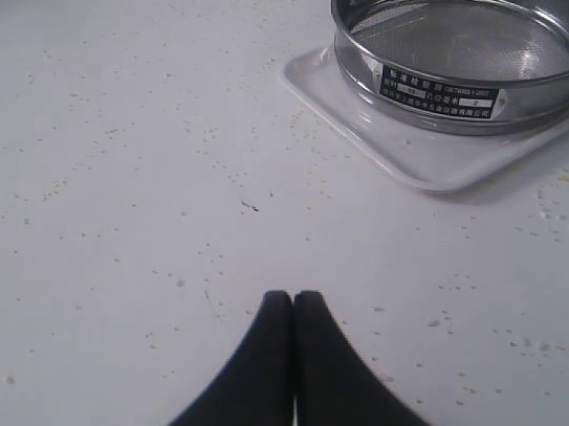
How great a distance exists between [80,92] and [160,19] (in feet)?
0.42

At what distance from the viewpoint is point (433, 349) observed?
24.6 centimetres

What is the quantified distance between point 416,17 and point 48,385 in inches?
15.56

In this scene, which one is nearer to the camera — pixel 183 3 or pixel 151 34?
pixel 151 34

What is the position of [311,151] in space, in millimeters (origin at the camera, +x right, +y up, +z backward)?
(19, 43, -356)

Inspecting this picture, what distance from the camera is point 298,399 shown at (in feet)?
0.31

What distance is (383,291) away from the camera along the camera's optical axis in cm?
27.1

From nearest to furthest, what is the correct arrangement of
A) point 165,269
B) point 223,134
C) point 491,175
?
point 165,269 → point 491,175 → point 223,134

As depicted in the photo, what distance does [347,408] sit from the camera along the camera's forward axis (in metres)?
0.07

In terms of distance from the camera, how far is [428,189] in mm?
315

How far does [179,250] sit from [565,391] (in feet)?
0.66

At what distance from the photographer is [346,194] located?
12.79 inches

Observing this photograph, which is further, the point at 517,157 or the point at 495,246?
the point at 517,157

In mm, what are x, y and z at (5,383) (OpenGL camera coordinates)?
(-126, -77, -239)

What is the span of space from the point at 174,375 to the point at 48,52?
0.35m

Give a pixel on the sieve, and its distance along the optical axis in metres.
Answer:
(473,42), 0.424 metres

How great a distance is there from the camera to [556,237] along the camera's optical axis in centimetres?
29.4

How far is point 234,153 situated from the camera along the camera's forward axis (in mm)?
357
